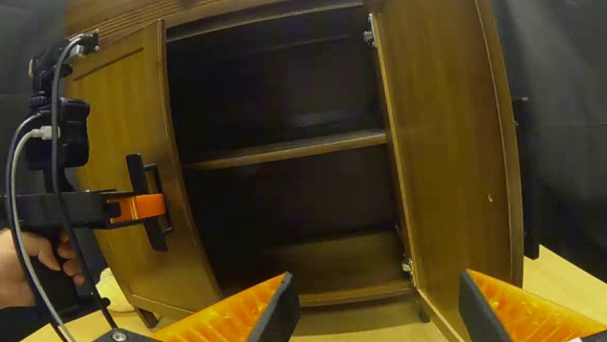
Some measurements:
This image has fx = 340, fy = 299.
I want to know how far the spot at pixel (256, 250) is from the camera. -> 84.5 cm
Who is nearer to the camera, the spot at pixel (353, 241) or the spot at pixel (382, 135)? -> The spot at pixel (382, 135)
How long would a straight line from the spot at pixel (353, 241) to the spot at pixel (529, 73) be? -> 75.2 cm
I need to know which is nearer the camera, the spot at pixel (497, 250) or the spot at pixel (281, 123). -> The spot at pixel (497, 250)
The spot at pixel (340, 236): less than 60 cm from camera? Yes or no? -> No
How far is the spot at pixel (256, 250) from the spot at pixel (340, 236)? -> 21.8 cm
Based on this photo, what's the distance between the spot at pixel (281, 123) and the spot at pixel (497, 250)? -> 66.4 cm
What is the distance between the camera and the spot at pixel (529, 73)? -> 79.6 cm
